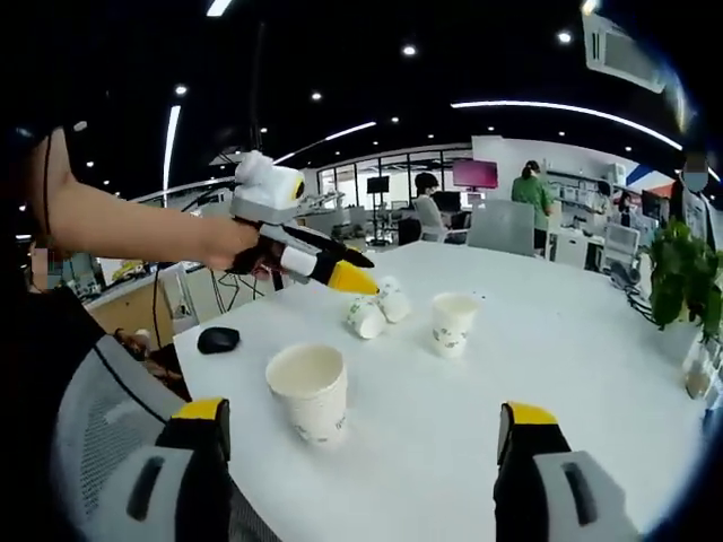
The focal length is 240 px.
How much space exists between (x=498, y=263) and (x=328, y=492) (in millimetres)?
899

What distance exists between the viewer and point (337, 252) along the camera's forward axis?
308mm

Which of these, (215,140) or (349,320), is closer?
(349,320)

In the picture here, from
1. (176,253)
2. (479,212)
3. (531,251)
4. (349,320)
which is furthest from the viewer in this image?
(479,212)

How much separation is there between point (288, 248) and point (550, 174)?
5.18 metres

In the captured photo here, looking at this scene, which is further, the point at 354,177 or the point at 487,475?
the point at 354,177

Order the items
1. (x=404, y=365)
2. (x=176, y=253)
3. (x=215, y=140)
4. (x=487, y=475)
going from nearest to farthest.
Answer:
(x=487, y=475), (x=176, y=253), (x=404, y=365), (x=215, y=140)

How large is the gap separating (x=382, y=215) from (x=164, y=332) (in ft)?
15.60

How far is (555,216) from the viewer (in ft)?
6.66

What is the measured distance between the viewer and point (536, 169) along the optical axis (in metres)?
1.72

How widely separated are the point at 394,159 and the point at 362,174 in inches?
35.22

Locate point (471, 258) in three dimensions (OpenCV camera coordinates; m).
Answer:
(0.443, -0.128, 0.896)

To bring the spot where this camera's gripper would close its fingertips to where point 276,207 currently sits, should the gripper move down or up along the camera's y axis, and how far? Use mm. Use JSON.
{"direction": "up", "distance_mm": 138}

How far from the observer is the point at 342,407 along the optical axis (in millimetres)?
206

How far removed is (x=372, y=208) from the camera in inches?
206.74

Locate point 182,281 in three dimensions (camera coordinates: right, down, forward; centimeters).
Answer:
(-137.0, -5.7, 142.7)

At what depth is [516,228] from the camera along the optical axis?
1271mm

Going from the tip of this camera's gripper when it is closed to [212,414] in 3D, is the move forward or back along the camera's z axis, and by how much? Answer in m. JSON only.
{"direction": "back", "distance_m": 0.053}

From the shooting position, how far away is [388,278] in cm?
50.0

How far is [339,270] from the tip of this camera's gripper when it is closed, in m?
0.12

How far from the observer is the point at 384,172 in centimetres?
533.0

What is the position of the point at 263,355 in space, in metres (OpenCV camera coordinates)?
(-0.175, 0.117, 0.384)

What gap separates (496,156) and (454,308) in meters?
5.04

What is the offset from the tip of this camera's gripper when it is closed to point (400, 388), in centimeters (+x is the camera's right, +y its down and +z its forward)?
(3.9, 7.9, 17.0)

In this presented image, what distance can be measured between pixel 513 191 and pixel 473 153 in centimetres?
288.4

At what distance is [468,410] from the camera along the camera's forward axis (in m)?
0.24
